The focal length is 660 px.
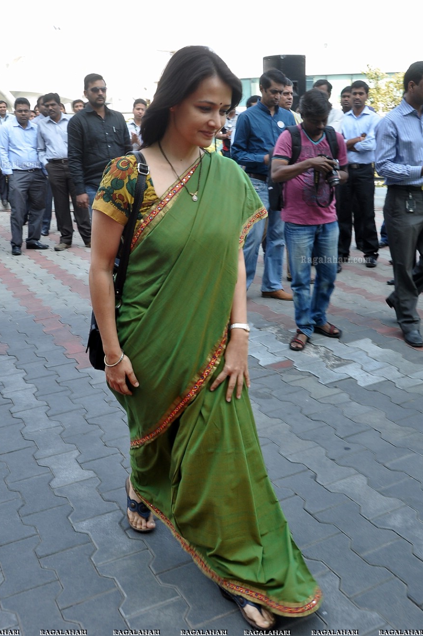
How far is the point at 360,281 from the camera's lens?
6984 millimetres

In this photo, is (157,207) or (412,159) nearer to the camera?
(157,207)

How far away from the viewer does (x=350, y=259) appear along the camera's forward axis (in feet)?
26.3

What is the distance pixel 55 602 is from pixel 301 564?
91 cm

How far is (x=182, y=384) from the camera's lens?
7.53ft

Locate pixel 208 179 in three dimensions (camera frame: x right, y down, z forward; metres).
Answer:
(-0.01, -0.48, 2.28)

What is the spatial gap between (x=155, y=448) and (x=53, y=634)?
2.36ft

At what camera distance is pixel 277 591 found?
224 centimetres

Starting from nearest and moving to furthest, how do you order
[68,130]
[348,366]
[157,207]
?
[157,207] < [348,366] < [68,130]

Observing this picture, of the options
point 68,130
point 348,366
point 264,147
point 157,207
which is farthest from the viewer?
point 68,130

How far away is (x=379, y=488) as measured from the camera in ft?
10.3

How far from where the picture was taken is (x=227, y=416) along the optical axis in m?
2.29

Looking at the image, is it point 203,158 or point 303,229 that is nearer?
point 203,158

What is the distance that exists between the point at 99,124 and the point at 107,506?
5.62 metres

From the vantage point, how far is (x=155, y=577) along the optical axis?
2.56m

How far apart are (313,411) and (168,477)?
1.61 meters

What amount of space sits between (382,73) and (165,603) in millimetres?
21870

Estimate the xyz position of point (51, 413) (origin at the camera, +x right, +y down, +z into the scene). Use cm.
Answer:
(-98, 59, 408)

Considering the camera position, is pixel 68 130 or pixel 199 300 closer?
pixel 199 300

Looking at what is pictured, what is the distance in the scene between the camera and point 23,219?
9461 mm

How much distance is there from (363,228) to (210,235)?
5.66m

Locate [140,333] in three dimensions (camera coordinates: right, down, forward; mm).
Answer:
(-246, 56, 2302)

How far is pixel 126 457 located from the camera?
3477 mm
